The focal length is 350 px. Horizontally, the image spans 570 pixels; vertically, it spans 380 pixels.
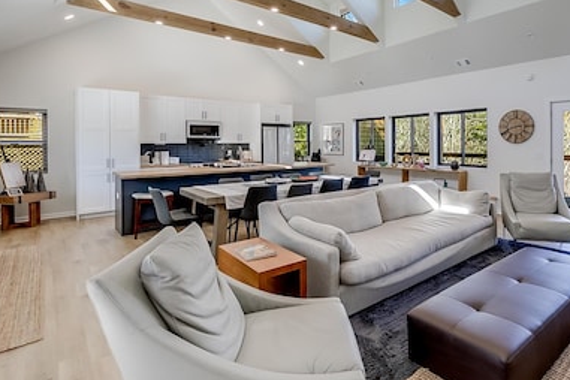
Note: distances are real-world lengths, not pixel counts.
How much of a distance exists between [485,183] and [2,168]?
778 centimetres

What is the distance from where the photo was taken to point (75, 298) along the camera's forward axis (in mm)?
3617

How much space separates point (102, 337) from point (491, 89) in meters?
6.08

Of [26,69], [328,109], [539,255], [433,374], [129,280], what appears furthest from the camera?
[328,109]

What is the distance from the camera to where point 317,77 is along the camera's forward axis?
8514mm

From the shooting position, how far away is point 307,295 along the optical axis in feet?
8.93

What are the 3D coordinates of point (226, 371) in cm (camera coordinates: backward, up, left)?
(-139, -61, 17)

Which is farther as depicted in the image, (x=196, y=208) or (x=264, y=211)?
(x=196, y=208)

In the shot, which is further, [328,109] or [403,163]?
[328,109]

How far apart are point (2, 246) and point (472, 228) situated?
19.2 feet

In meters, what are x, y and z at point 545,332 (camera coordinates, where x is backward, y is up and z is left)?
(-1.75, -0.74, -1.37)

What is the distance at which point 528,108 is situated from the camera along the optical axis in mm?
4989

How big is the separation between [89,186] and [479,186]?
6.87 m

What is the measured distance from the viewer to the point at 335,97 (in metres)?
9.00

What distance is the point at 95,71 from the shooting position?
7.12 m

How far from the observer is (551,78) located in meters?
4.62

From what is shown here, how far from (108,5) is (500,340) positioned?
6.02m

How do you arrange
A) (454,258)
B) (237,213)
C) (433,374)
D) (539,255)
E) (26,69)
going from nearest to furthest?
(433,374)
(539,255)
(454,258)
(237,213)
(26,69)

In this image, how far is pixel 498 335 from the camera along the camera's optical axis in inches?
66.0

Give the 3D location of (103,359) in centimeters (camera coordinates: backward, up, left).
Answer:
(-263, -101, 106)

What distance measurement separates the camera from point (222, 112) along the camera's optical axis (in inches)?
325

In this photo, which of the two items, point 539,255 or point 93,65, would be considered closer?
point 539,255

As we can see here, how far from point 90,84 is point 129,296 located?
6.83 m
